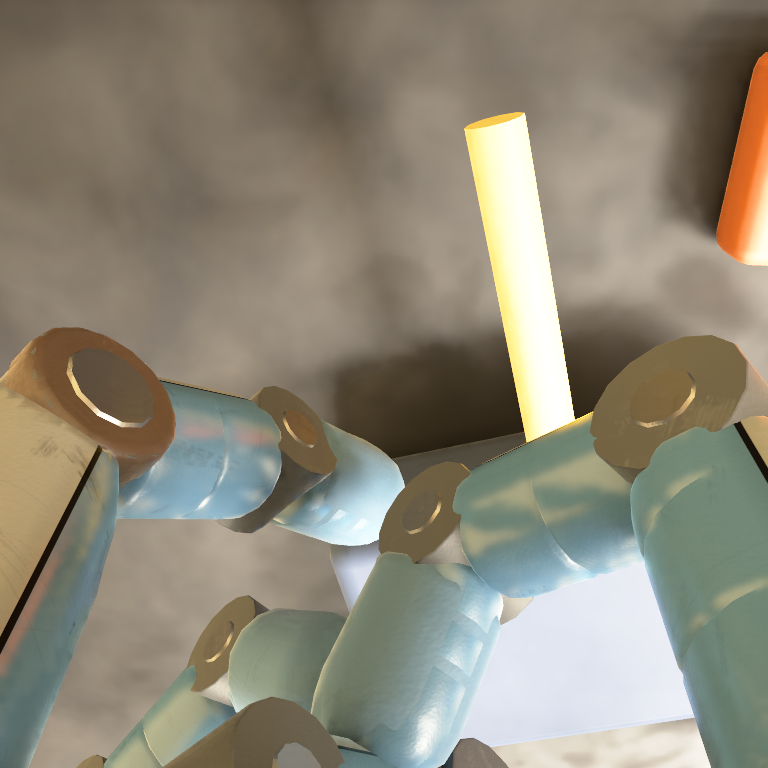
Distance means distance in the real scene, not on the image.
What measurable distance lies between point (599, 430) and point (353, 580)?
117 millimetres

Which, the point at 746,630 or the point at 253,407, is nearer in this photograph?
the point at 746,630

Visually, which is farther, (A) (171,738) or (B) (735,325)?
(B) (735,325)

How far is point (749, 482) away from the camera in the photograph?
0.074 meters

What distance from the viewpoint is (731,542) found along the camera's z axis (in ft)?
0.229

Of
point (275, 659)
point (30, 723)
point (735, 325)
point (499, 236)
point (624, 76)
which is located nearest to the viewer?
point (30, 723)

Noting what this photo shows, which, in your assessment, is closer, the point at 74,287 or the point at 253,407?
the point at 253,407

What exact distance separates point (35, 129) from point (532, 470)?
16.3 centimetres

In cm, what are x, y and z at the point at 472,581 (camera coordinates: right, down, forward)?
(1.3, 2.9, 10.6)

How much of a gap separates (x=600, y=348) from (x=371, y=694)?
0.142 metres

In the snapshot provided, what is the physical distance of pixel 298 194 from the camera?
0.195m

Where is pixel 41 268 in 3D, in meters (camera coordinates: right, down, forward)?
(-0.097, -0.033, 0.207)

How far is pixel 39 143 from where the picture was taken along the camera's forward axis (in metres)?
0.191

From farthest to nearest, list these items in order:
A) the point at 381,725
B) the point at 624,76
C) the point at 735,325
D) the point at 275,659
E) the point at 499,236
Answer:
the point at 735,325, the point at 624,76, the point at 499,236, the point at 275,659, the point at 381,725

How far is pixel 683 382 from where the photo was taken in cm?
8.9

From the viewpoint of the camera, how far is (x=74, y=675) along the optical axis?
0.917ft

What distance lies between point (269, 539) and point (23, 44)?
161mm

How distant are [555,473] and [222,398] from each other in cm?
5.4

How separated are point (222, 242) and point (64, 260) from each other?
0.046m

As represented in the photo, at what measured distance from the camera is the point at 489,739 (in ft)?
0.730

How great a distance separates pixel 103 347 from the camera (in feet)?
0.324

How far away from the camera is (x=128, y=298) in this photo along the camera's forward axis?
0.210 metres

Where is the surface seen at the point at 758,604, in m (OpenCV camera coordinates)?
(0.033, 0.019, 0.064)
